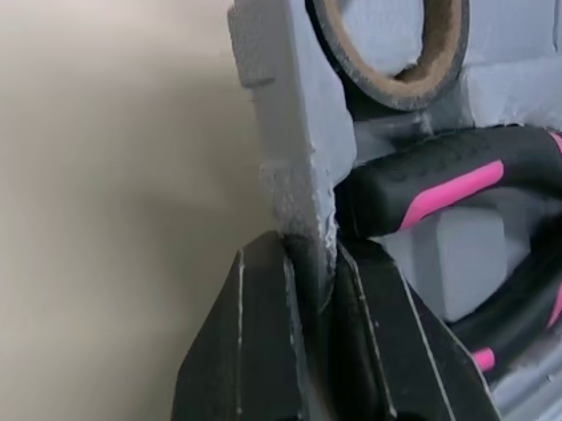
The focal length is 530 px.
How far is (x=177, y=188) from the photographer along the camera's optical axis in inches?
4.62

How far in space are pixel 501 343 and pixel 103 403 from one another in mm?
81

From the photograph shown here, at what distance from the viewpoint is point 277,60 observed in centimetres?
7.5

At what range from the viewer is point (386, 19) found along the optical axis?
0.324 ft

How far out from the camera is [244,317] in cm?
6.5

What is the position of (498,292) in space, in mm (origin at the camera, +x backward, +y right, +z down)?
(-117, 50, 19)

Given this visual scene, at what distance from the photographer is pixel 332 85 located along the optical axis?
8.3cm

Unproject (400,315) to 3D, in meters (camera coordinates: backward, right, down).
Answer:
(-0.067, 0.016, 0.014)

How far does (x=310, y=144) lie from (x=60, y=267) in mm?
58

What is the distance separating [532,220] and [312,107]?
0.252ft

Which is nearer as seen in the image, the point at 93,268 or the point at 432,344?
the point at 432,344

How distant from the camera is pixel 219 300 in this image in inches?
2.75

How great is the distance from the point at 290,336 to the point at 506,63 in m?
0.090

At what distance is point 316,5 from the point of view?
0.082 m

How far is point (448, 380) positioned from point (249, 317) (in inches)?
0.99

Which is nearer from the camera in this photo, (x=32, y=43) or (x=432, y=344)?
(x=432, y=344)

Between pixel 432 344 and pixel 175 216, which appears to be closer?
pixel 432 344

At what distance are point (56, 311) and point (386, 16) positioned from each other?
84 millimetres

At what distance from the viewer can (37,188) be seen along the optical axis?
0.106 meters

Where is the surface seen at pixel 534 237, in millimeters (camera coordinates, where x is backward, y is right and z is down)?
(-127, 63, 7)

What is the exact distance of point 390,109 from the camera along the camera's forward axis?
0.097m
